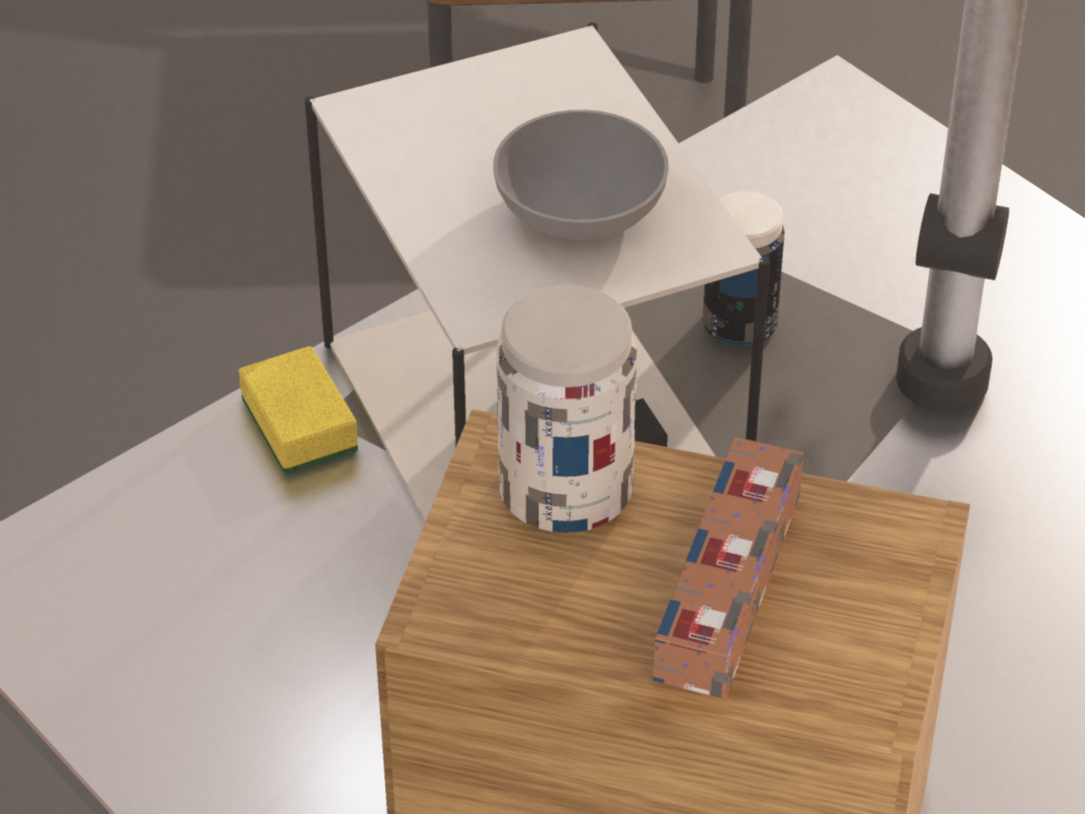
(1) Depth estimate for the jar at (x=566, y=408), please.
a. 1.65 metres b. 3.59 metres
Solution: a
(2) How far from the camera would you say the box at (x=728, y=568) is?
a. 2.94 metres b. 1.66 metres
Solution: b
(3) Quick check: how far is the box at (x=728, y=568) from the jar at (x=566, y=408)?
a. 0.09 metres b. 0.14 metres c. 0.04 metres d. 0.06 metres
Solution: b
(4) Is the sponge at (x=298, y=410) nearer than 4 metres to the camera or not?
a. No b. Yes
Solution: b
(5) Measure the sponge at (x=298, y=410) to the surface at (x=297, y=40), straight line.
a. 0.94 metres b. 4.19 metres c. 1.98 metres
Solution: c
(6) Tell me: the surface at (x=985, y=500) or the surface at (x=297, y=40), which is nearer the camera?
a. the surface at (x=297, y=40) b. the surface at (x=985, y=500)
Solution: b
(7) How far is the surface at (x=586, y=433) from me, looking through this camera?
a. 1.66 metres b. 1.05 metres c. 2.65 metres
Solution: a
